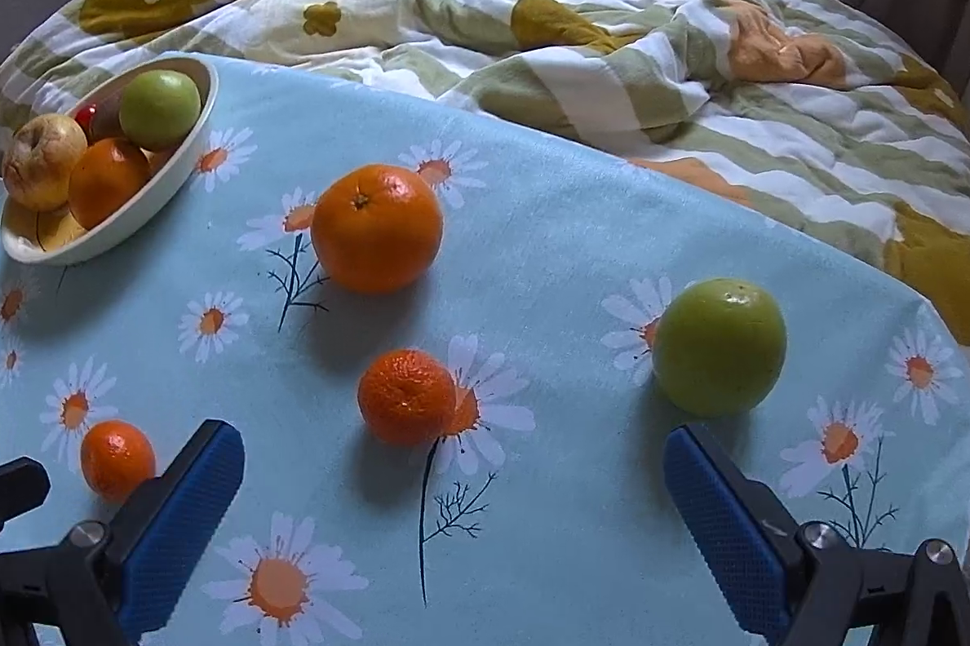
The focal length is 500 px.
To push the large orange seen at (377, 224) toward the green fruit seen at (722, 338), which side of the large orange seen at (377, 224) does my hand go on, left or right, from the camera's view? left
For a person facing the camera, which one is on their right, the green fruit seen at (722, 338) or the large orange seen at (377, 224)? the large orange
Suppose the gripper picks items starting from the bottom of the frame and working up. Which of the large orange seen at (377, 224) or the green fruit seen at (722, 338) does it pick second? the large orange
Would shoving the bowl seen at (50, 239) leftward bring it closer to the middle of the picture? no
